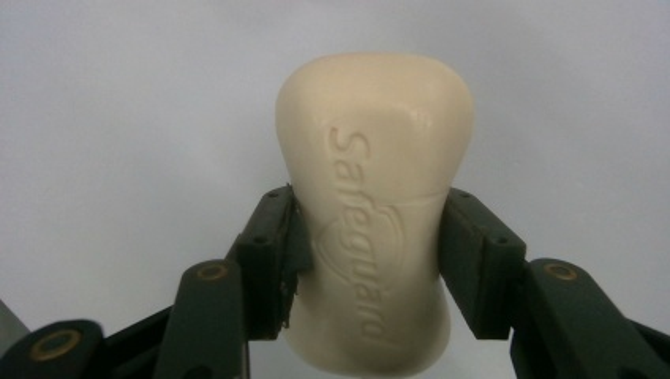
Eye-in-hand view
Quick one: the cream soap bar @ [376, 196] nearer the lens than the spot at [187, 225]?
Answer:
yes
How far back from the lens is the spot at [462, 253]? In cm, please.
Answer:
8.2 centimetres
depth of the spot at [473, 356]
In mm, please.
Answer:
169 millimetres
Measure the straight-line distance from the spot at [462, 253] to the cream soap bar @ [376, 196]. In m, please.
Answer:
0.024 metres
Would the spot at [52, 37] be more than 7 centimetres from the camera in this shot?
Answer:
yes
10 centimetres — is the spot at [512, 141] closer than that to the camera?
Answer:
no
